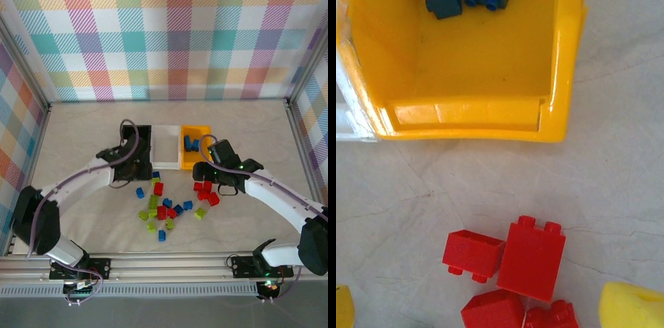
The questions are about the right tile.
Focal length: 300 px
Do you know how far the fingertips are from the yellow bin at x=466, y=115? Give it in centimetres. Tell me briefly.
Answer:
roughly 11.5 centimeters
